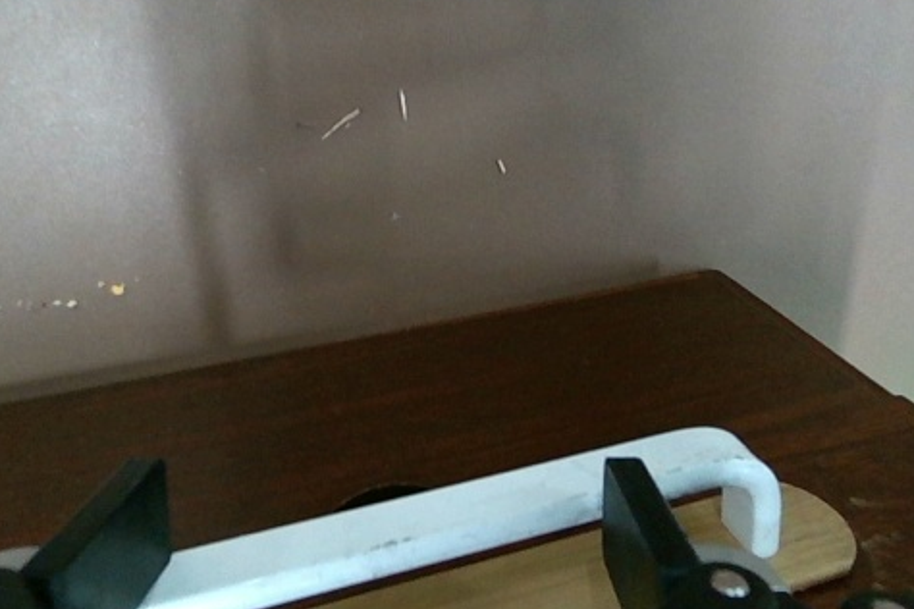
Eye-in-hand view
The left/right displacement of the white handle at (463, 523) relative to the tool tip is 0.017m to the right.
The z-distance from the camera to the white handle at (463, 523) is 0.151m.
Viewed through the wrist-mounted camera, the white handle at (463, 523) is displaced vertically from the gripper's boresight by 0.003m down.
